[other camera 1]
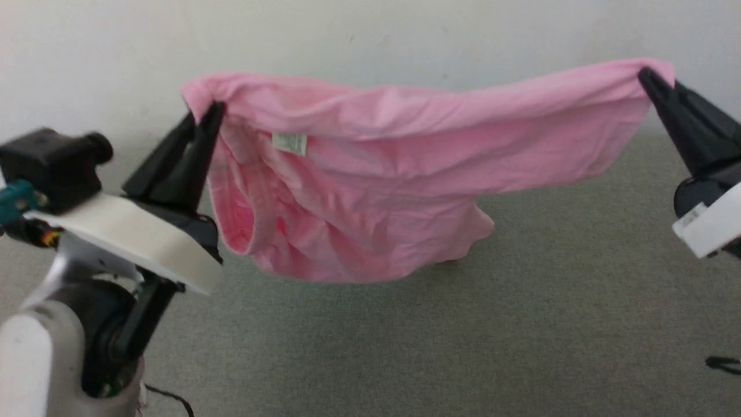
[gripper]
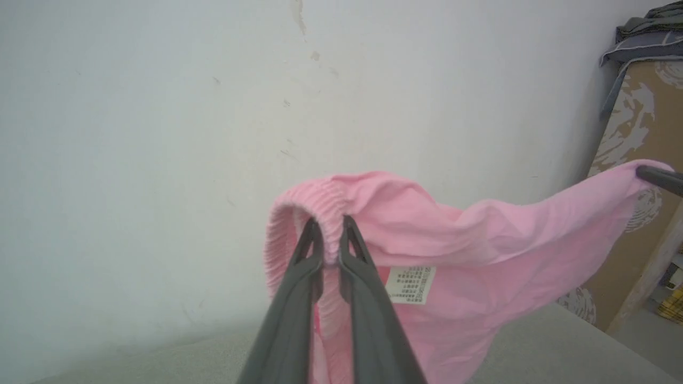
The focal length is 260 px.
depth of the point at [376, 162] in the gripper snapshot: 585 millimeters
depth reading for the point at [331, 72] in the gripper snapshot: 489 millimeters
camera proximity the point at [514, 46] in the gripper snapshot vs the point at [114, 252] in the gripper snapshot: the point at [114, 252] in the gripper snapshot
